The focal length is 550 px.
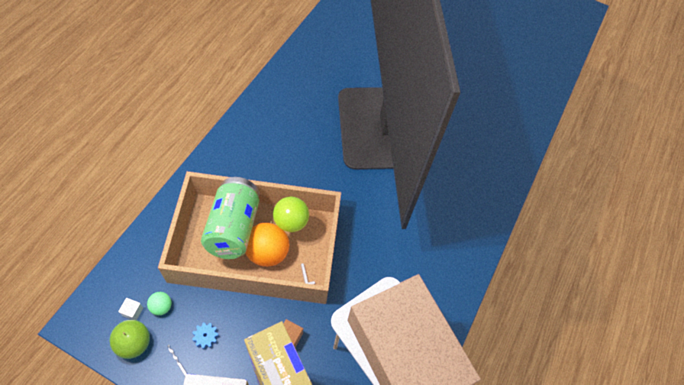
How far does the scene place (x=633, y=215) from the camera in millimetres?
2035

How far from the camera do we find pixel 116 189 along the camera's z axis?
193.4 centimetres

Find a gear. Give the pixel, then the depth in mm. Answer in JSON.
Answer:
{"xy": [206, 339], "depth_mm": 967}

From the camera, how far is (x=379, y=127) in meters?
1.224

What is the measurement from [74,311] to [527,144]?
989 mm

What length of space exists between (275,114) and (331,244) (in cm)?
37.8

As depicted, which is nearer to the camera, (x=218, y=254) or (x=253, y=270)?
(x=218, y=254)

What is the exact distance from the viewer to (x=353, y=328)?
832 mm

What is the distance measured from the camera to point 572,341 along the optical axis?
178.3 centimetres

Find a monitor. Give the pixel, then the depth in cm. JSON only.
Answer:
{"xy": [407, 98], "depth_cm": 91.1}

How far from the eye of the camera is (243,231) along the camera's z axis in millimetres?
958

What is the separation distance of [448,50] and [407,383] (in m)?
0.443

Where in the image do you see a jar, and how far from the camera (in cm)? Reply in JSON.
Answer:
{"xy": [231, 218], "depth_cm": 95.3}

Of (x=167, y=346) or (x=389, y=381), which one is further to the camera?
(x=167, y=346)

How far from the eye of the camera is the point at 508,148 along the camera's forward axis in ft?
4.049

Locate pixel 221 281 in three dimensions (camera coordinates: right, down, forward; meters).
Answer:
(-0.217, 0.159, 0.984)

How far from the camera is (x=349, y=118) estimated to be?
4.038ft

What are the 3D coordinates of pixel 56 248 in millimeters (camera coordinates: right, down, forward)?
(-940, 185, 1811)

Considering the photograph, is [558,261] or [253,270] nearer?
[253,270]

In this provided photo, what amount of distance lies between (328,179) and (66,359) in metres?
1.070

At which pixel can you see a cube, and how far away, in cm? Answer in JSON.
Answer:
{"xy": [130, 309], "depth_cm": 97.0}
